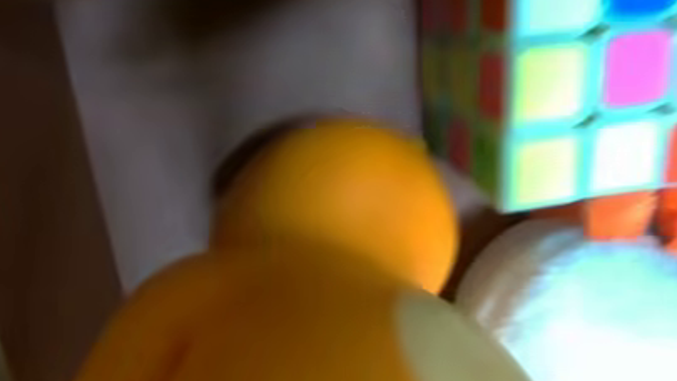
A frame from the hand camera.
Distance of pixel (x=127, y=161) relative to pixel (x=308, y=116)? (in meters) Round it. Just about 0.06 m.
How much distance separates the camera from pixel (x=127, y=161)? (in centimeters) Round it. Looks like 16 cm.
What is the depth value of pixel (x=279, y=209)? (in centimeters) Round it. I'd say 12 cm.
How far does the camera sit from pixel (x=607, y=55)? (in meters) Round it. Around 0.12 m.
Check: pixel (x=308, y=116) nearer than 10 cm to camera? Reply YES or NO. NO.
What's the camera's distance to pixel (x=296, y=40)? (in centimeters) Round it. About 16 cm from the camera.
